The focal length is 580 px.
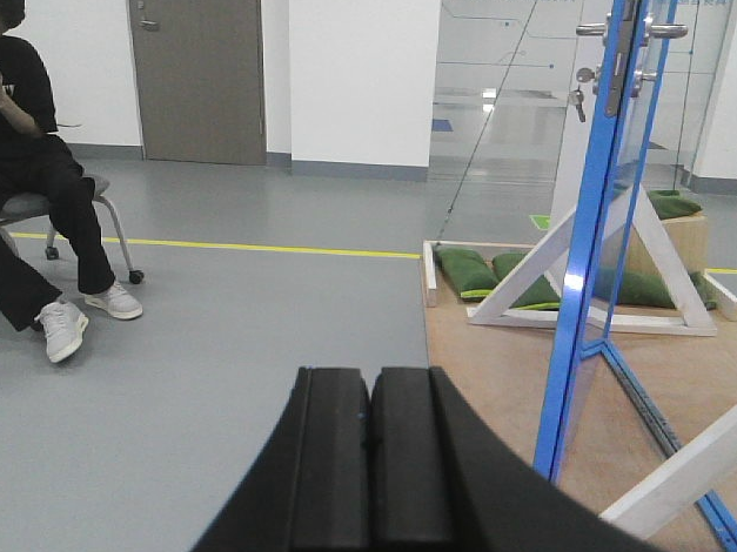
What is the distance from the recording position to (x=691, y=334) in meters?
2.093

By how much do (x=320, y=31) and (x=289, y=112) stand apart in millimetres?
647

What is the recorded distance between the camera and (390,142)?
3.990 meters

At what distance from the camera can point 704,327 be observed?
208.6cm

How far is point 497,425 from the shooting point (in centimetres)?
159.4

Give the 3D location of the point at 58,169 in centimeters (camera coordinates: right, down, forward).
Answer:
(-99.6, -34.3, 187.0)

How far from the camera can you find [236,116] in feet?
13.876

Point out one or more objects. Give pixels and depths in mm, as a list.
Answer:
- wheeled chair (27, 207): 1930 mm

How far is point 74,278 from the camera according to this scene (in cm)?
241.1

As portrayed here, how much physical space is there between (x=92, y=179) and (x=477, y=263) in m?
1.506

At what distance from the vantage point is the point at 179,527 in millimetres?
1266

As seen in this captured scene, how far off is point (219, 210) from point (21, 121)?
1.342 meters

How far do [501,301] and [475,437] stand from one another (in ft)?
6.703

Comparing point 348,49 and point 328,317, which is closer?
point 328,317

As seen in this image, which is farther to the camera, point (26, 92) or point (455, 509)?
point (26, 92)

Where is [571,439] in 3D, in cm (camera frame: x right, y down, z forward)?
(50.6, 40.8, 147.3)

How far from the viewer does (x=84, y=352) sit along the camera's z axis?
6.234ft
